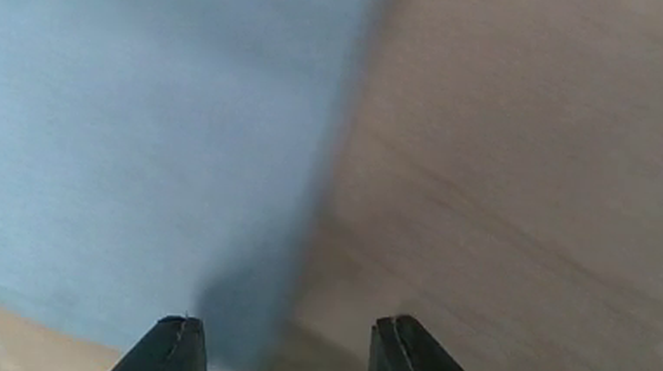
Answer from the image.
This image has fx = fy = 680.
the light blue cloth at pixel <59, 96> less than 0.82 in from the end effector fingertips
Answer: no
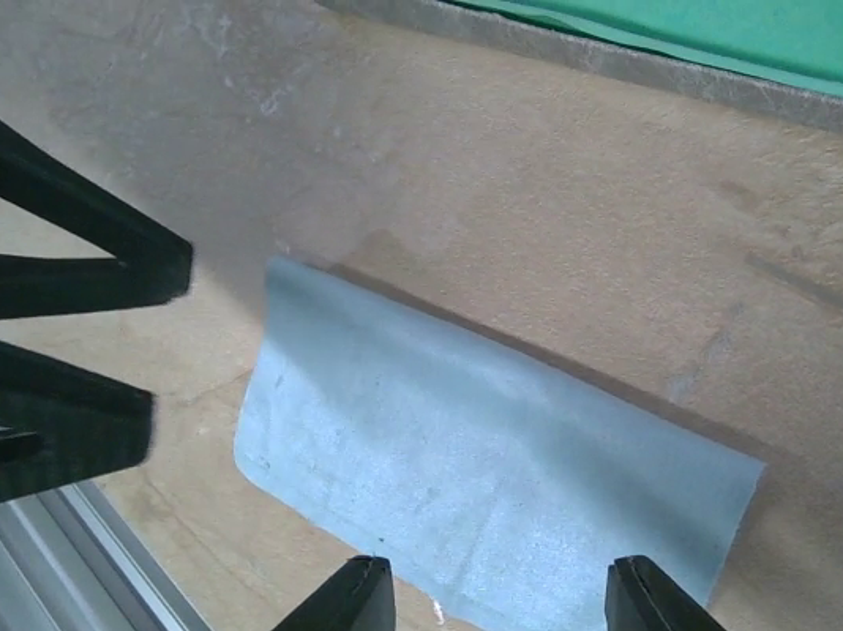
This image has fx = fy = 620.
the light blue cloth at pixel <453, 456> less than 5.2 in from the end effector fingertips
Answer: yes
